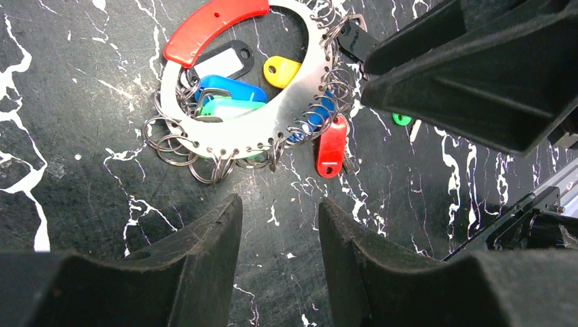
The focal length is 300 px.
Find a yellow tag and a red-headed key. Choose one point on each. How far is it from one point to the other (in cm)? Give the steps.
Yellow tag: at (279, 68), depth ≈ 20.1 cm
Red-headed key: at (332, 142), depth ≈ 22.4 cm
Difference in the image plane ≈ 6.3 cm
Depth difference = 22.4 - 20.1 = 2.3 cm
Straight-line distance = √(difference in the image plane² + depth difference²) = √(6.3² + 2.3²) = 6.7 cm
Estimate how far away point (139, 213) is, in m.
0.17
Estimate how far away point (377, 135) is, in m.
0.26
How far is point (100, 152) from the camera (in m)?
0.16
